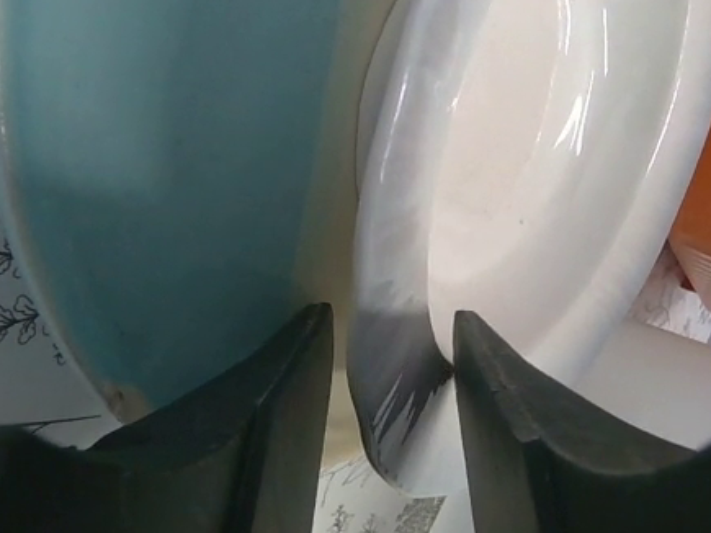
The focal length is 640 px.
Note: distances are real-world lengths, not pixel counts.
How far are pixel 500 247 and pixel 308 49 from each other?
0.341ft

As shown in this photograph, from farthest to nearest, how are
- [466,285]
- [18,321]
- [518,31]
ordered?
[466,285]
[518,31]
[18,321]

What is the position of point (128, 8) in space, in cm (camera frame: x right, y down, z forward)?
(-3.3, -3.8, 9.4)

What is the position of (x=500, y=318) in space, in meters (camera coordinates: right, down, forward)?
(0.047, 0.016, 0.203)

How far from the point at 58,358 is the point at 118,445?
50 millimetres

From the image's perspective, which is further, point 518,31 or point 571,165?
point 571,165

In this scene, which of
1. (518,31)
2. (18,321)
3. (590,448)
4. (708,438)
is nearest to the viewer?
(590,448)

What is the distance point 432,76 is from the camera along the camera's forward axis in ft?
0.30

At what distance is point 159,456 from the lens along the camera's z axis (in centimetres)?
6.6

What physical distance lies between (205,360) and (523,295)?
0.380 feet

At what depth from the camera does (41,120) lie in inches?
3.61

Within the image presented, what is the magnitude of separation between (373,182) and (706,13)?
145mm

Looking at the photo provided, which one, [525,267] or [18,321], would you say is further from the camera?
[525,267]

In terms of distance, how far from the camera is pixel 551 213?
0.21 meters

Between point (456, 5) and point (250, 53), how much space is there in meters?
0.04

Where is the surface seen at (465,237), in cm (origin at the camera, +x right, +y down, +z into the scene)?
(3.2, -0.8, 18.4)

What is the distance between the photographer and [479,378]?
0.10 meters

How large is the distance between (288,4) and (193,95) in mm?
24

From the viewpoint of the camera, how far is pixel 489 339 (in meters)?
0.12

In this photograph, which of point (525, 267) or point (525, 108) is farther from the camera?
point (525, 267)

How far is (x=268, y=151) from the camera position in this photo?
123 millimetres

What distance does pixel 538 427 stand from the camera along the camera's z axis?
0.08 meters

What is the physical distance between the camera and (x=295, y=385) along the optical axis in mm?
103
